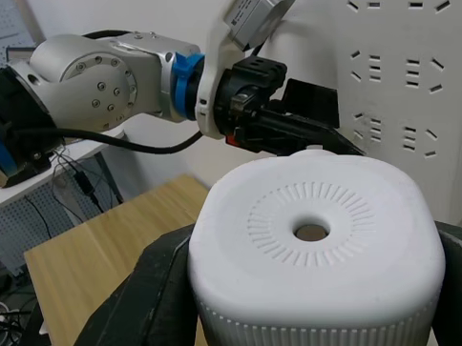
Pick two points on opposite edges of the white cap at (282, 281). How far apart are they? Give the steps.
True span: about 4.8 cm
Edges: (190, 276), (439, 290)
Apparent span = sqrt((439 - 190)^2 + (290 - 276)^2) = 249 px
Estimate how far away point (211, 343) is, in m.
0.079
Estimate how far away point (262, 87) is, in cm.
25.0
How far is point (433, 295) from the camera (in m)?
0.070
